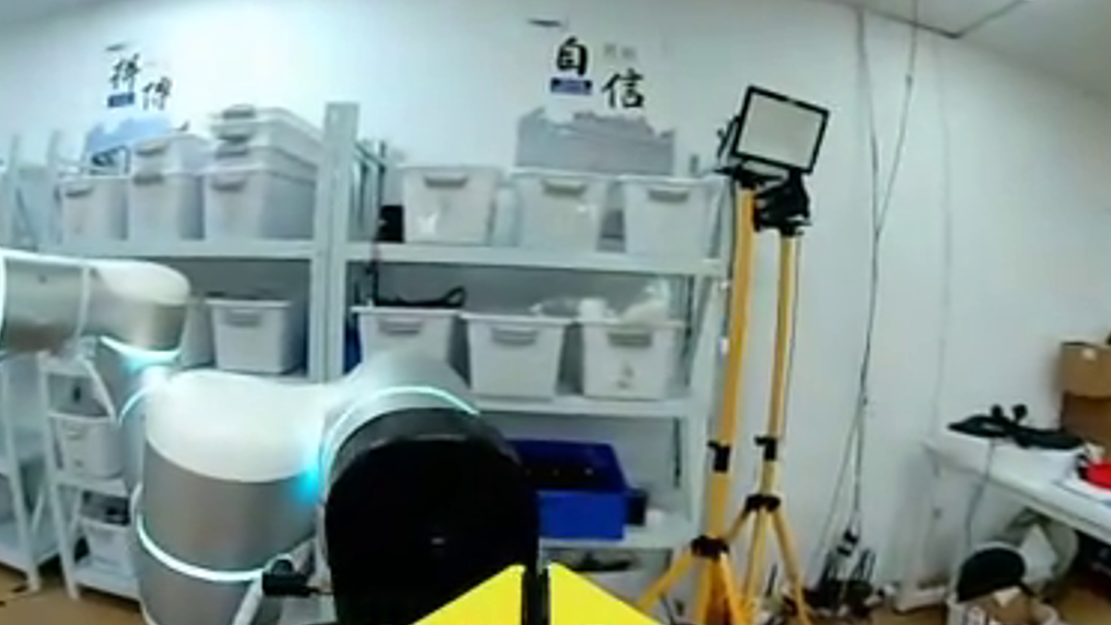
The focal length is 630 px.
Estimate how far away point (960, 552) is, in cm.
221.3
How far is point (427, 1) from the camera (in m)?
2.228
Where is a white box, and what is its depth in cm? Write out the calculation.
Location: (510, 346)
Edges: (473, 354), (559, 359)
Size in pixels = √((559 − 473)² + (359 − 354)²) = 86 px
Physical size ≈ 23.8 cm
Depth = focal length × physical size ÷ size in pixels = 630 × 23.8 ÷ 86 = 174.3 cm
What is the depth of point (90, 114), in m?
2.195
